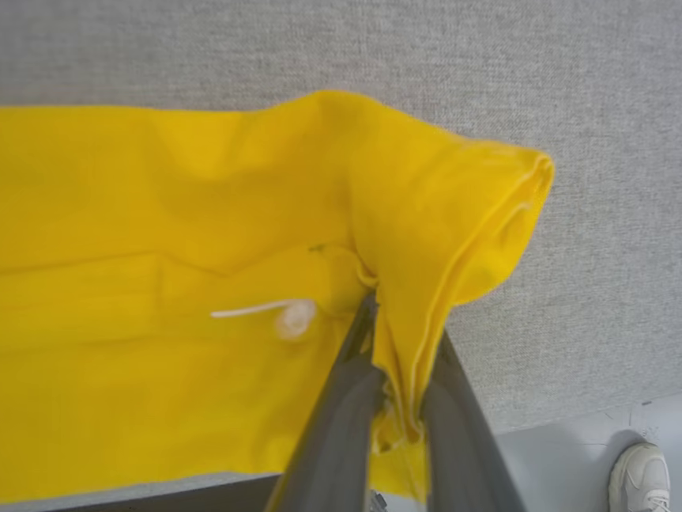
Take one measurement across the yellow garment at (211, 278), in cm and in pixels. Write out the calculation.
Real span ≈ 13.1 cm
Opposite edges: (206, 112), (218, 470)
Span in the image = √((218 − 206)² + (470 − 112)²) = 358 px
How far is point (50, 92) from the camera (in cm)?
11.4
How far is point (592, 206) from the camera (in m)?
0.174
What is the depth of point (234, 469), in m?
0.150
